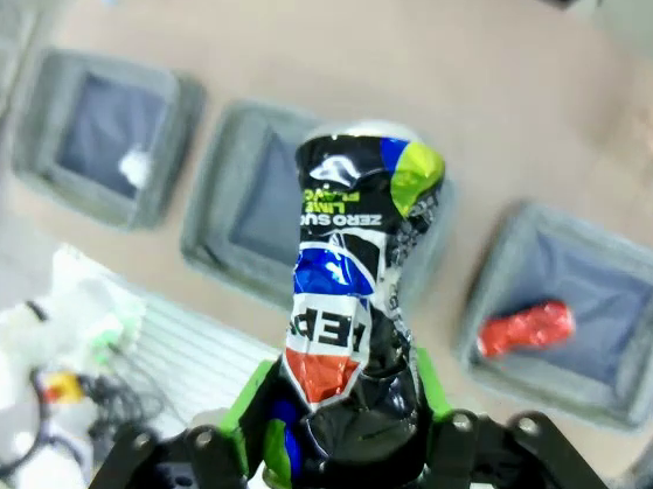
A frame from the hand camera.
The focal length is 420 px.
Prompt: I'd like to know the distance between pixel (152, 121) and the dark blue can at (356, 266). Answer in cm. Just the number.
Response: 55.6

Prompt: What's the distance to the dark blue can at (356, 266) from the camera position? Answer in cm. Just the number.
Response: 11.0

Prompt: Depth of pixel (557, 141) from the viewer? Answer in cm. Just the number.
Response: 47.9

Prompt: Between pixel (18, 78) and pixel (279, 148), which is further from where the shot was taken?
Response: pixel (18, 78)

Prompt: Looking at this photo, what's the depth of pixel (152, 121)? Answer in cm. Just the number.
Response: 56.8

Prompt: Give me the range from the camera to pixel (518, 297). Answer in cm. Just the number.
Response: 50.4

